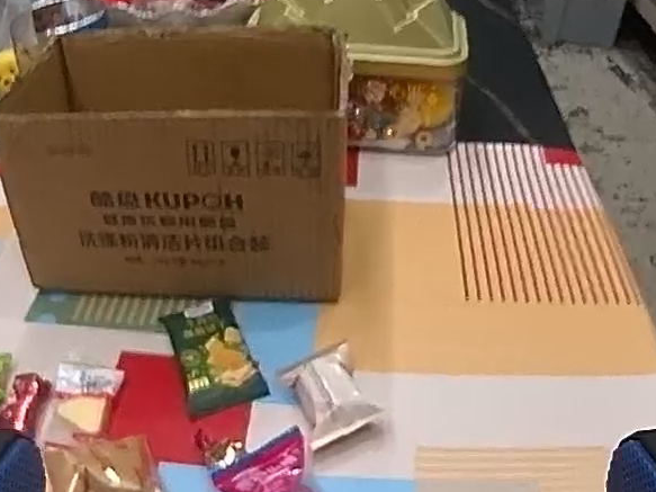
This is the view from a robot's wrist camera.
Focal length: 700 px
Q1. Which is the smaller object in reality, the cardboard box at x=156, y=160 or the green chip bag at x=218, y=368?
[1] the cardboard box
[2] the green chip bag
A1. [2]

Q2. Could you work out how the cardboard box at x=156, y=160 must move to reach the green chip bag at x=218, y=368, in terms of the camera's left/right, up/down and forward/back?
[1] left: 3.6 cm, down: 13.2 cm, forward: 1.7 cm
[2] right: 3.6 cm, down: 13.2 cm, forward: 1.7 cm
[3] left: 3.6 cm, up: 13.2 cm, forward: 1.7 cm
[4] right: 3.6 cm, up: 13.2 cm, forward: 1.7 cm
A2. [2]

